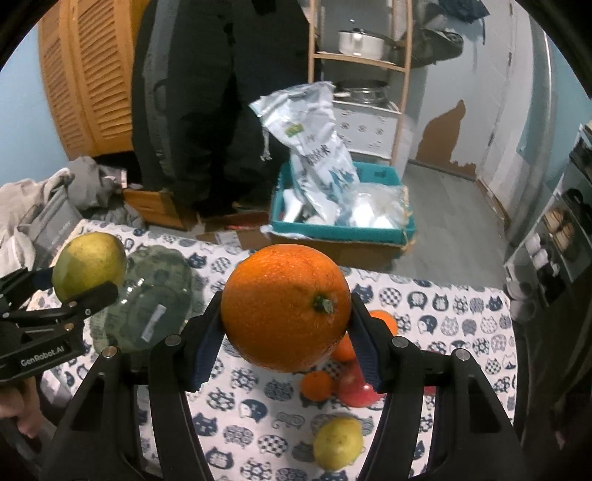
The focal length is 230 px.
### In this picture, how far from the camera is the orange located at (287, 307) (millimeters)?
Roughly 83 millimeters from the viewpoint.

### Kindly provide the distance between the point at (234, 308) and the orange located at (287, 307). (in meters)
Best guess: 0.022 meters.

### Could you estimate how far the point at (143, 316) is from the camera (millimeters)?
I'd estimate 347 millimeters.

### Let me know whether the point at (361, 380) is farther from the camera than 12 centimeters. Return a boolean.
true

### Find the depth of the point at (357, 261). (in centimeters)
Looks like 57.2 centimeters.

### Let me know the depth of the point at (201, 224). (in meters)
Around 1.000 meters.

